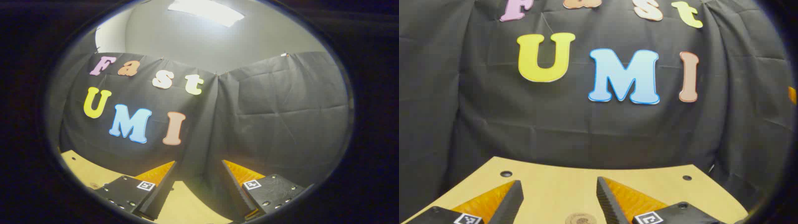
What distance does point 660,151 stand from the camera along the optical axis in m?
0.821

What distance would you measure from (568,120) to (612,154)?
28.9 centimetres

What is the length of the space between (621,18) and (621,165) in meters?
0.888

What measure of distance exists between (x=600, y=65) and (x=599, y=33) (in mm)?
199

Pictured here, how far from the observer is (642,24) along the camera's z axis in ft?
2.492

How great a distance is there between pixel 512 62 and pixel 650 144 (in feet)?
2.817

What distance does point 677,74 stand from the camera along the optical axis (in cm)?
80.9

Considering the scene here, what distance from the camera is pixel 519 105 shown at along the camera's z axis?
68.1 centimetres

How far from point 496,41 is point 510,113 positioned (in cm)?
46.7

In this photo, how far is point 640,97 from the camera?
77.2cm

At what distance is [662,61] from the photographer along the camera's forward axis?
30.82 inches

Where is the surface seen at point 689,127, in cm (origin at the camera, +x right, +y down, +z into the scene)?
(57.8, 11.0, 87.1)

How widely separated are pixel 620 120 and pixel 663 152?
1.139 feet

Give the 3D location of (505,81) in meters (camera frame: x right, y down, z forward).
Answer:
(-0.444, -0.174, 0.666)

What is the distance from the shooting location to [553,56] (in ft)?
2.313

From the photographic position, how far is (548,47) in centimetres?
69.6

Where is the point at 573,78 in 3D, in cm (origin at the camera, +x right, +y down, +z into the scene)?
(-11.5, -18.2, 72.9)

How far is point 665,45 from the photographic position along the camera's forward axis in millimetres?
779
